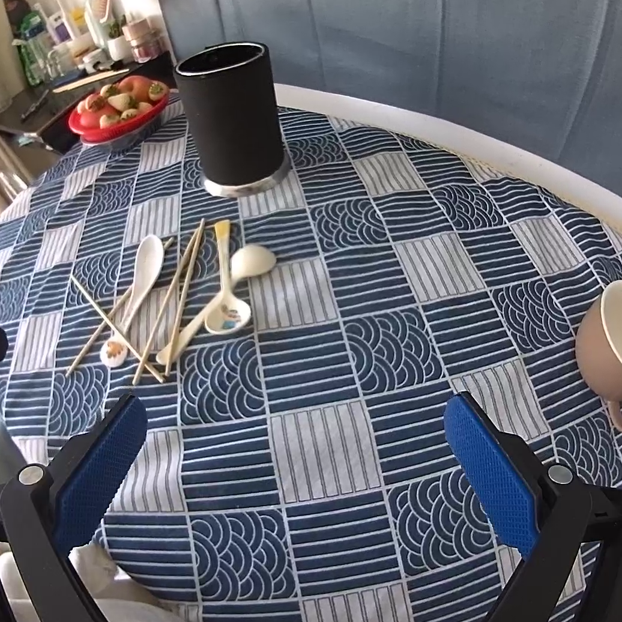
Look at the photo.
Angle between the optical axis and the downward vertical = 32°
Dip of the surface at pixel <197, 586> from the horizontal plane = 0°
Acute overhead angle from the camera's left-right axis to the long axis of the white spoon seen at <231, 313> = 85°
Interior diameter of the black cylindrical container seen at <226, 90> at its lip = 96 millimetres
